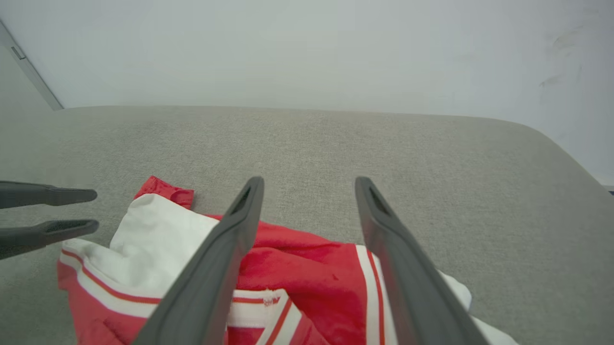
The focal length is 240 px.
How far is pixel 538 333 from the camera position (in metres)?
0.164

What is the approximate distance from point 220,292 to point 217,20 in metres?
0.612

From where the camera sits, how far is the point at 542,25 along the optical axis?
1.448 feet

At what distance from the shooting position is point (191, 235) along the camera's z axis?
195mm

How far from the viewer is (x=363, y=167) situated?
0.993 feet

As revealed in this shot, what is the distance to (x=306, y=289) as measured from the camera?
16.9 centimetres

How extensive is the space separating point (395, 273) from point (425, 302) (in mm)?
11

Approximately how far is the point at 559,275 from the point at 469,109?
1.576 feet

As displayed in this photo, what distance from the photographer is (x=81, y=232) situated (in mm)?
159

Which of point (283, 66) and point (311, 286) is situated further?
point (283, 66)

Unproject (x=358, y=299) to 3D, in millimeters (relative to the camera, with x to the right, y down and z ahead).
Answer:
(38, 93, 165)

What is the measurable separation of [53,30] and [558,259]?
3.550 feet

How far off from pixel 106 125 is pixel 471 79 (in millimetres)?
766

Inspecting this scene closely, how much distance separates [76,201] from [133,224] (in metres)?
0.047

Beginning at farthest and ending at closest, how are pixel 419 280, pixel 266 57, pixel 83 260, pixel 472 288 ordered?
pixel 266 57 > pixel 472 288 > pixel 83 260 > pixel 419 280

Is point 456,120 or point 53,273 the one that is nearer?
point 53,273

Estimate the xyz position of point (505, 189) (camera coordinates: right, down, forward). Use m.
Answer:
(0.239, 0.025, 0.272)

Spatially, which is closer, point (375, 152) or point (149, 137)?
point (375, 152)

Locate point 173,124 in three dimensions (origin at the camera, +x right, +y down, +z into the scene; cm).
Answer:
(-23.2, -7.9, 40.8)

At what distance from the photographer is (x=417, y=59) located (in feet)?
1.682

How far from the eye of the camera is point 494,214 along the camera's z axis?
245mm

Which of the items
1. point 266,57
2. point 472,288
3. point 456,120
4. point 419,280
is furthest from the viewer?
point 266,57

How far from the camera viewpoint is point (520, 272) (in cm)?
19.9
